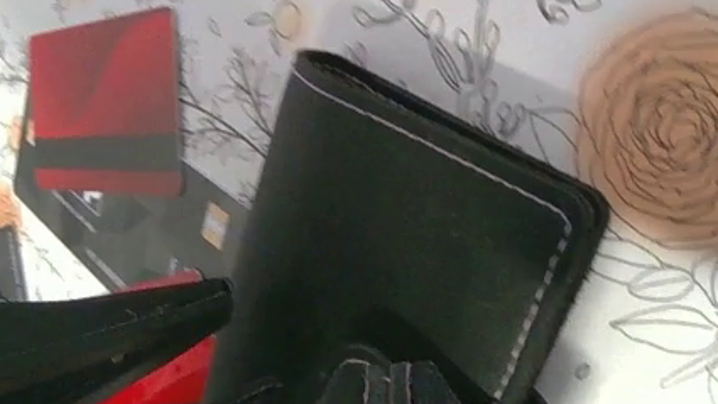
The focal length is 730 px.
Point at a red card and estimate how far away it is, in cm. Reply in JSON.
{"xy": [103, 63], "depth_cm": 22.7}
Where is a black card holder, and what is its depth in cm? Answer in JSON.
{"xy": [423, 237], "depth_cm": 13.2}
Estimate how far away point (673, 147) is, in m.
0.121
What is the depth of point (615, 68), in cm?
12.6
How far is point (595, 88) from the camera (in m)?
0.129
